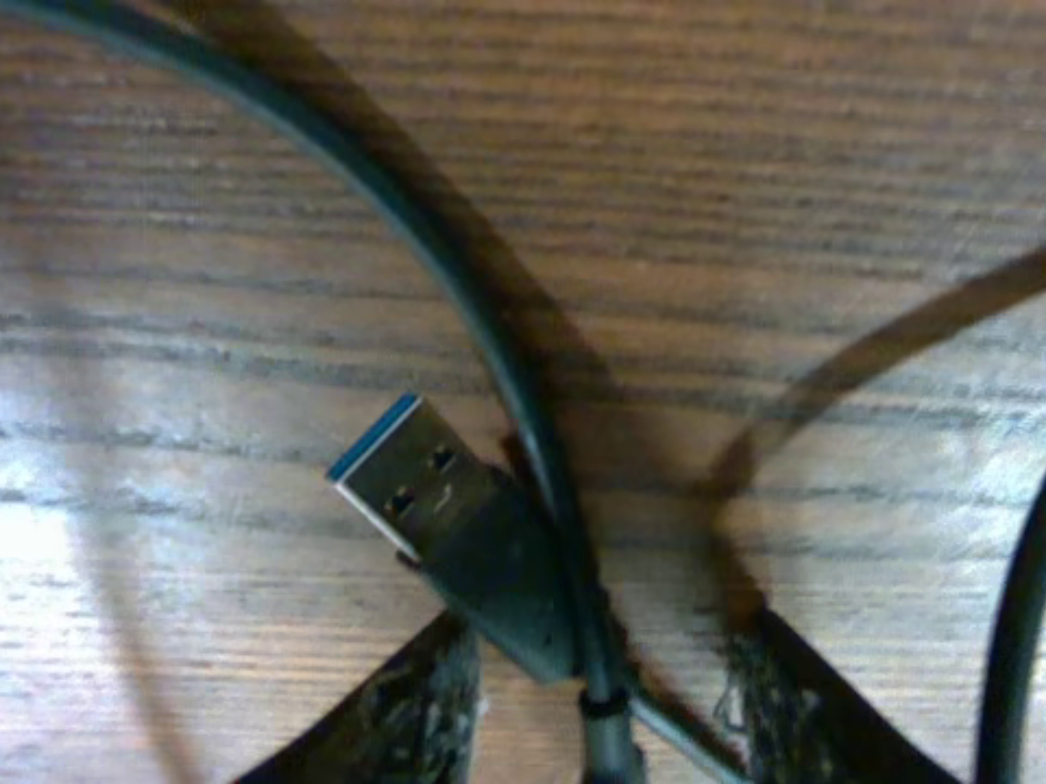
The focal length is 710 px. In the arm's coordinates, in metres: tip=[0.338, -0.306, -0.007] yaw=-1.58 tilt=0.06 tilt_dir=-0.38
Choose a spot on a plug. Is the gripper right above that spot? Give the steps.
Plug: pixel (445, 504)
Spot straight below the gripper: (617, 643)
Offset right in the picture ~ -0.019 m
Offset up in the picture ~ 0.026 m
Picture right, in the arm's axes = (cos(yaw), sin(yaw)) = (cos(-1.58), sin(-1.58)) = (-0.009, -1.000)
Picture up, in the arm's axes = (-sin(yaw), cos(yaw)) = (1.000, -0.009)
Move = offset right * picture right + offset up * picture up = -0.019 * (-0.009, -1.000) + 0.026 * (1.000, -0.009) = (0.026, 0.019) m
Target = tip + move = (0.338, -0.306) + (0.026, 0.019) = (0.364, -0.287) m
Length of the move = sqrt(0.026**2 + 0.019**2) = 0.032 m
Lined up (within 0.02 m)? 0.032 >= 0.02, so no
